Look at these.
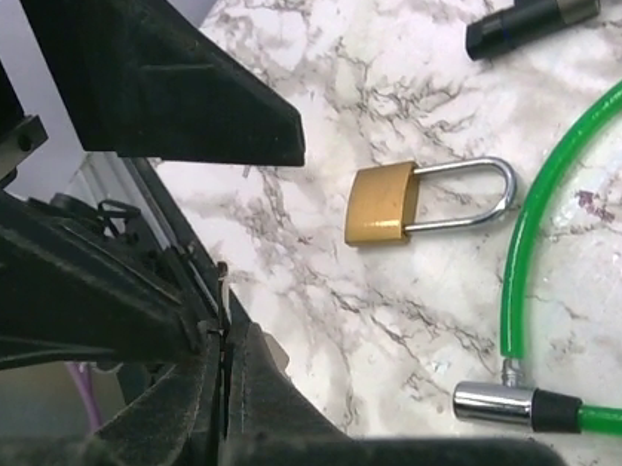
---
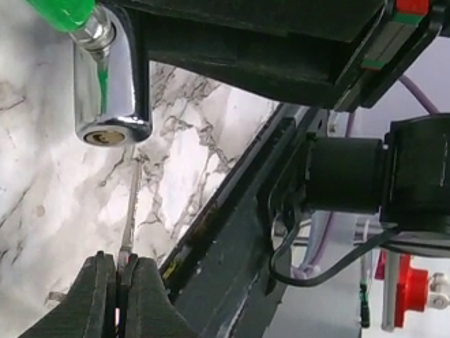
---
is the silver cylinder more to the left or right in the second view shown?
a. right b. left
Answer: b
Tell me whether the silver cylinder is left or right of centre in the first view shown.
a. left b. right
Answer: b
